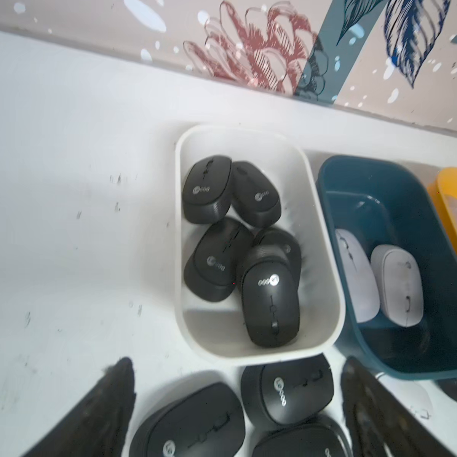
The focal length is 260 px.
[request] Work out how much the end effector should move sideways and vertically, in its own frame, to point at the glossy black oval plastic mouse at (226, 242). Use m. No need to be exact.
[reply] It's 0.01 m left and 0.06 m down in the gripper's frame.
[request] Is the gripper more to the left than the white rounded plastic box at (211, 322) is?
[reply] Nope
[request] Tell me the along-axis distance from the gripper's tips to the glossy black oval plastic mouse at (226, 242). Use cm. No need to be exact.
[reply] Close to 18 cm.
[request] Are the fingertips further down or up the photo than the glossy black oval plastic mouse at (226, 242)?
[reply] In the photo, the fingertips appear further down.
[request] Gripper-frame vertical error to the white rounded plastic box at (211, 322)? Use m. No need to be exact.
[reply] The up/down offset of the white rounded plastic box at (211, 322) from the tool axis, in the gripper's own frame, is 0.12 m down.
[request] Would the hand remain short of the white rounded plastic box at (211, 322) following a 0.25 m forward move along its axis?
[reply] Nope
